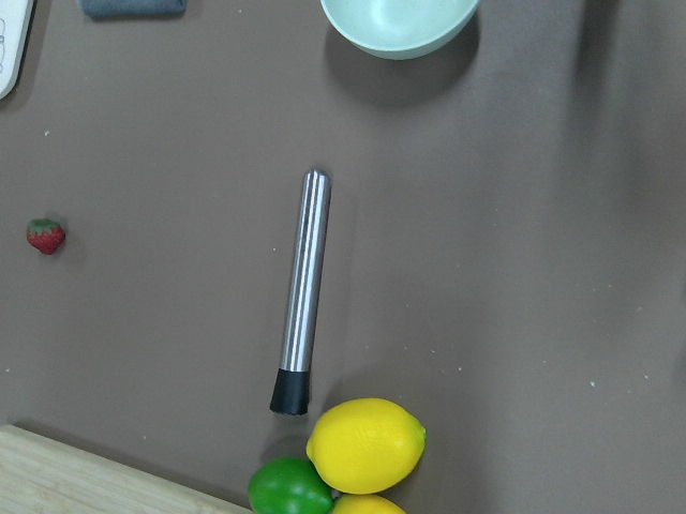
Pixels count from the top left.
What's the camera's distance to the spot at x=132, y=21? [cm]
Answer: 50.9 cm
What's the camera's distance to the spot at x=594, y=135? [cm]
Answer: 38.6 cm
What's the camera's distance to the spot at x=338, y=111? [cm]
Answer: 44.3 cm
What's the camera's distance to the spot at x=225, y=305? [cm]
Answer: 45.6 cm
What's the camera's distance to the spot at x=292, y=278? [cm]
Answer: 42.3 cm
